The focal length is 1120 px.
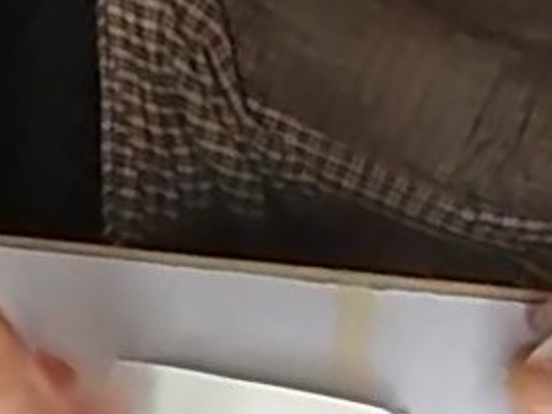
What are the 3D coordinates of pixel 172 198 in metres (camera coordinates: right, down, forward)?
(-0.039, -0.003, 0.420)

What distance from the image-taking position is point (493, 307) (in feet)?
1.062

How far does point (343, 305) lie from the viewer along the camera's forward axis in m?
0.324

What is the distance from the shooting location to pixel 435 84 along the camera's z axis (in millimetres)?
409

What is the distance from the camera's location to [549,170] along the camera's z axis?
0.400 meters

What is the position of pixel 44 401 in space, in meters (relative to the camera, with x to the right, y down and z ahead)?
(-0.044, 0.037, 0.212)

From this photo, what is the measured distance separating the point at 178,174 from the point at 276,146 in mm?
40

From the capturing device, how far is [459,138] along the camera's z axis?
41.8 cm

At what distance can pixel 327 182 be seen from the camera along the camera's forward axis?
0.434 m

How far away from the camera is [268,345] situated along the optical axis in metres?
0.321

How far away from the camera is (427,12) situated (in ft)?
1.335

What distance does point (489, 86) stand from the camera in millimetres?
412

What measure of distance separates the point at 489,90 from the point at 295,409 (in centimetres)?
16.8

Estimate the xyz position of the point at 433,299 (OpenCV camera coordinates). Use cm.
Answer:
(4.5, 2.7, 32.5)

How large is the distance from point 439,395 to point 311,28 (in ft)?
0.508

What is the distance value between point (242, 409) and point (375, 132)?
0.494 feet
